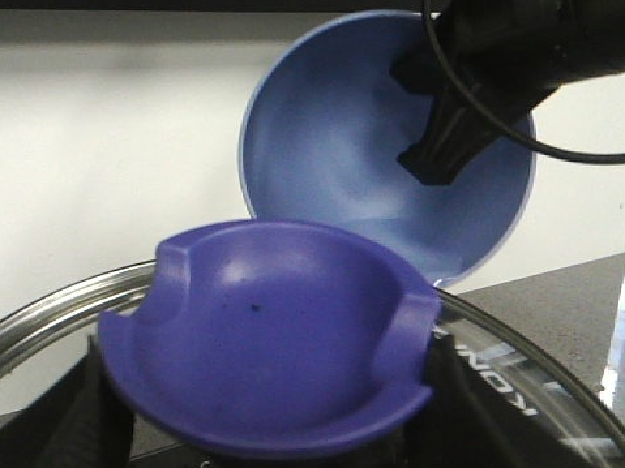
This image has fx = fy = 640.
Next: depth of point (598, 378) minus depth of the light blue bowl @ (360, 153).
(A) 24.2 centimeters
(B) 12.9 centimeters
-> (A)
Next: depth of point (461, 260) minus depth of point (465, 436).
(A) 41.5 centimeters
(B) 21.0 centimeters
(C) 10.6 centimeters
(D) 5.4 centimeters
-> (B)
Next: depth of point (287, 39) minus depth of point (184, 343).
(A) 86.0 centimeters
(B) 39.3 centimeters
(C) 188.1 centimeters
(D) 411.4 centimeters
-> (B)
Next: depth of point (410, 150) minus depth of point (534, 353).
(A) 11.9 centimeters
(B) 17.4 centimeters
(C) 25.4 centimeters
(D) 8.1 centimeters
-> (D)
